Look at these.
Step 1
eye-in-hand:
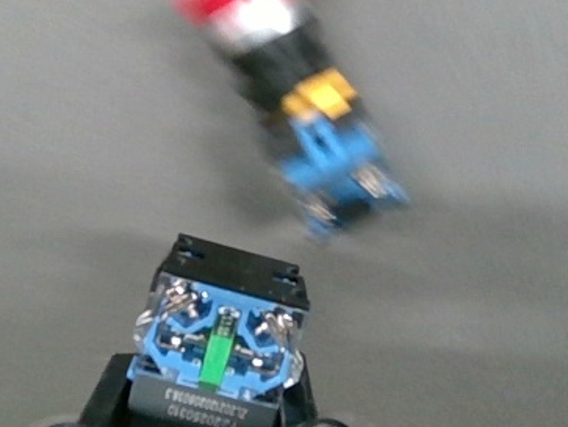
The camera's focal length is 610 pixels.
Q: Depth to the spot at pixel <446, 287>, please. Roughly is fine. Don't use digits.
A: twenty-one centimetres
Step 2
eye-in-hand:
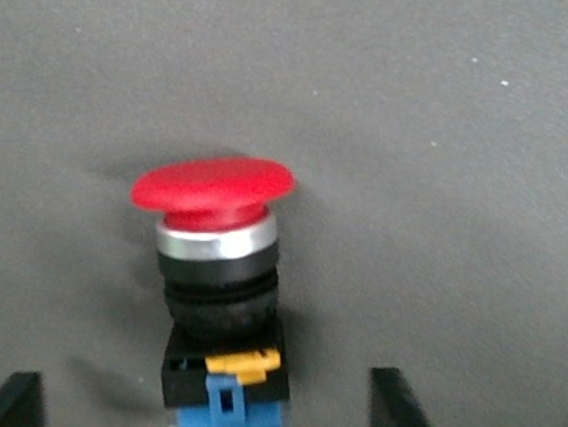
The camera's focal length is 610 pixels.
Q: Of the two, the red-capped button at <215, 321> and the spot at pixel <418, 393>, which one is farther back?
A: the spot at pixel <418, 393>
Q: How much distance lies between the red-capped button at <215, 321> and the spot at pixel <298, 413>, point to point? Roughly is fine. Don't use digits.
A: six centimetres
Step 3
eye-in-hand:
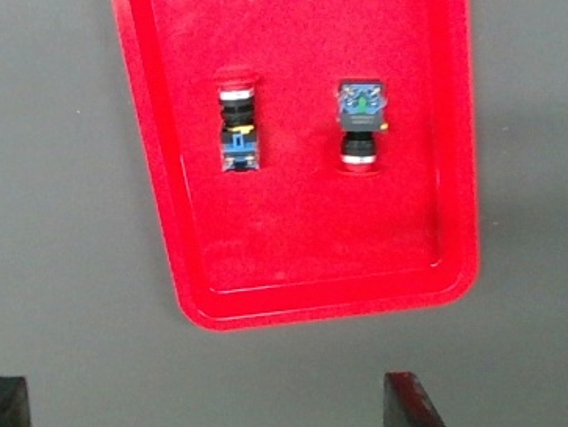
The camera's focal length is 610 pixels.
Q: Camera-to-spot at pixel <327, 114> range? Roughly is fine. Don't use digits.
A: fifty-one centimetres
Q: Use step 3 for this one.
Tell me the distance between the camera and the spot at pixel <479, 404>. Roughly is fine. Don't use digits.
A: sixty-two centimetres
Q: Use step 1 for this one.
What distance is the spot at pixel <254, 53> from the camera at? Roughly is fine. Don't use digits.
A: sixteen centimetres
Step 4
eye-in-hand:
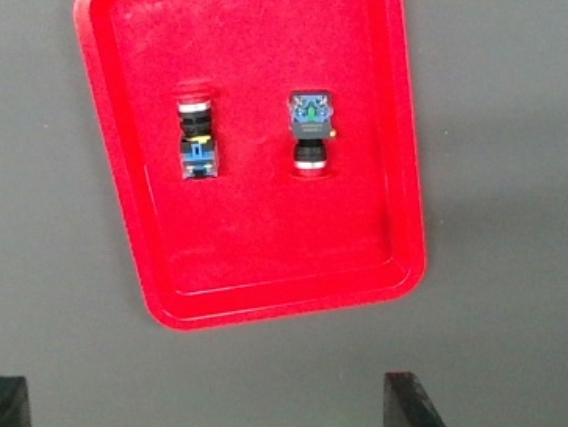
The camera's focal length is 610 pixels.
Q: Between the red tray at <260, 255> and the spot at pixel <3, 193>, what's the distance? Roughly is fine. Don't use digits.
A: twenty-five centimetres
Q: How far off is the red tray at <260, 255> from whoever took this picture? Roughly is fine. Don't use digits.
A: fifty-nine centimetres
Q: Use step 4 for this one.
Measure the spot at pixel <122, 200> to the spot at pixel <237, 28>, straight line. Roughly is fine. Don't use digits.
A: eighteen centimetres
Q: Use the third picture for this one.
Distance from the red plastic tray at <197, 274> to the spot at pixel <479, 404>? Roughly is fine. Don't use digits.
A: thirty-one centimetres
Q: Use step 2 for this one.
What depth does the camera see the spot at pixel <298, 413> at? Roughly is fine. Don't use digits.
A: eighteen centimetres
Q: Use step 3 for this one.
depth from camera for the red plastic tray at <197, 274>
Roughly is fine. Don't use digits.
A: fifty-five centimetres
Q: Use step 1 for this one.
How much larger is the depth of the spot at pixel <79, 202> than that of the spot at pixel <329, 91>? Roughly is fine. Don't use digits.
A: four centimetres
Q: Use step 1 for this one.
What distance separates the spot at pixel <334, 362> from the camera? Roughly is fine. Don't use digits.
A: twenty-two centimetres
